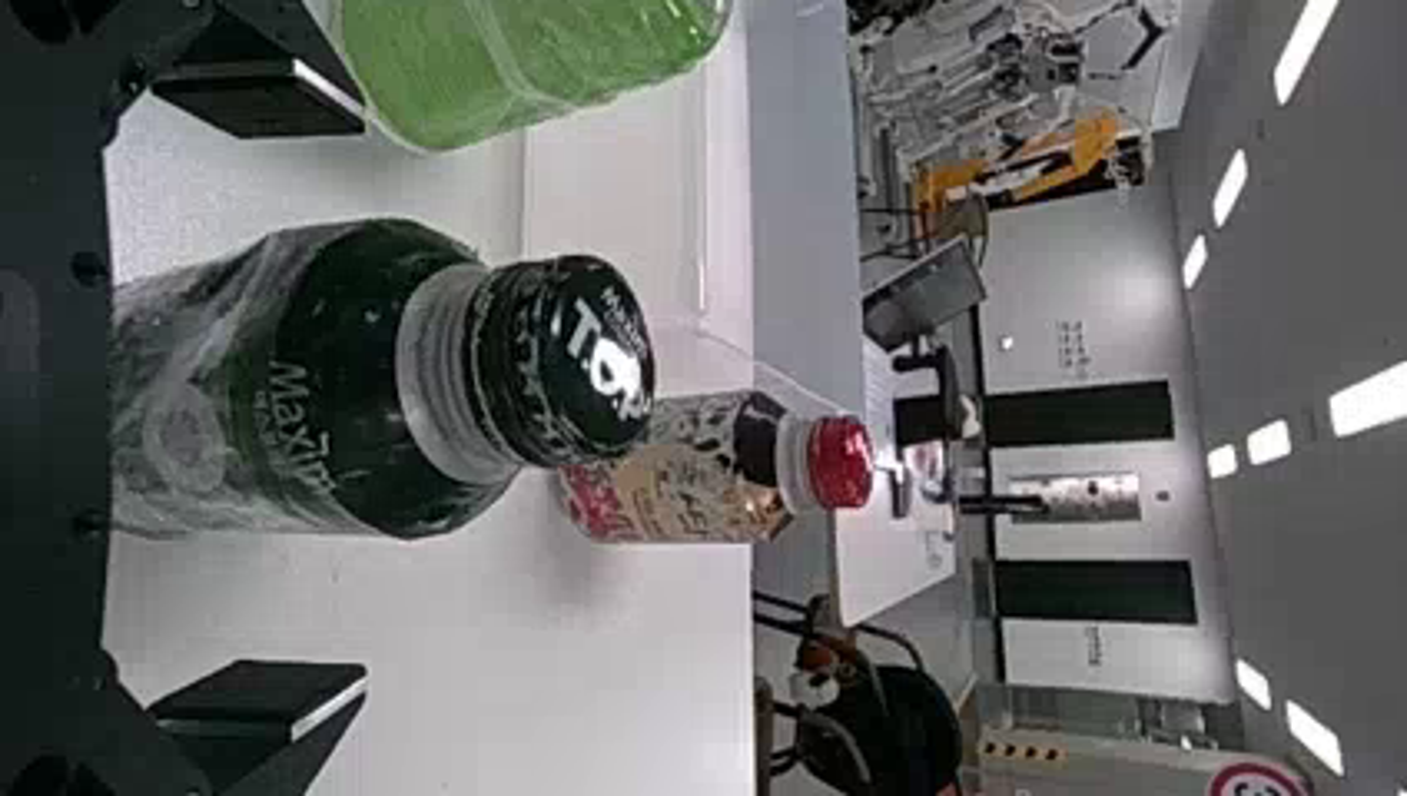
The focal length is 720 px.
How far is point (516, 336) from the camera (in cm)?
10.7
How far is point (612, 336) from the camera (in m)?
0.12
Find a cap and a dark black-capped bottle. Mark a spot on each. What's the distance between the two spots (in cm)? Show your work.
Cap: pixel (559, 353), depth ~ 11.1 cm
Dark black-capped bottle: pixel (353, 373), depth ~ 10.1 cm
Offset across the image ~ 2.7 cm
Depth offset = 11.1 - 10.1 = 1.0 cm
Distance = sqrt(offset across the image**2 + depth offset**2) = sqrt(2.7**2 + 1.0**2) = 2.9 cm
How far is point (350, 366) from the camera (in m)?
0.10
